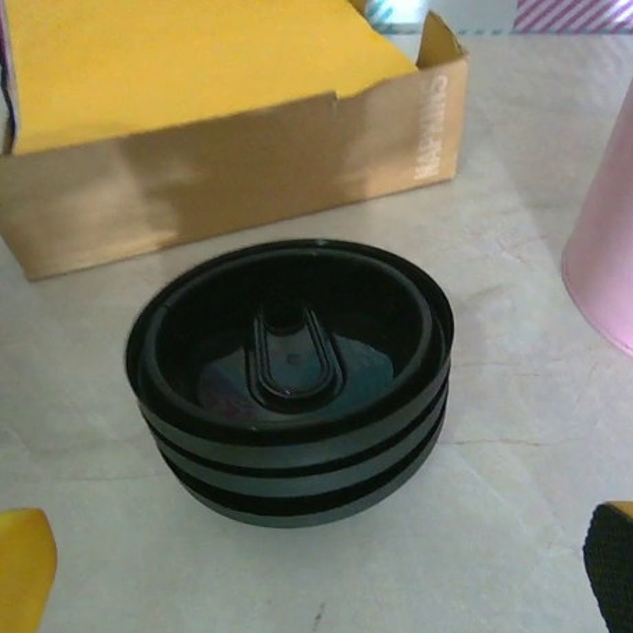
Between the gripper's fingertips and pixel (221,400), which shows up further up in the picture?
pixel (221,400)
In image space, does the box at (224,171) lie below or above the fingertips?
above
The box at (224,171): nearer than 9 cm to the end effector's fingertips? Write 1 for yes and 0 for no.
0
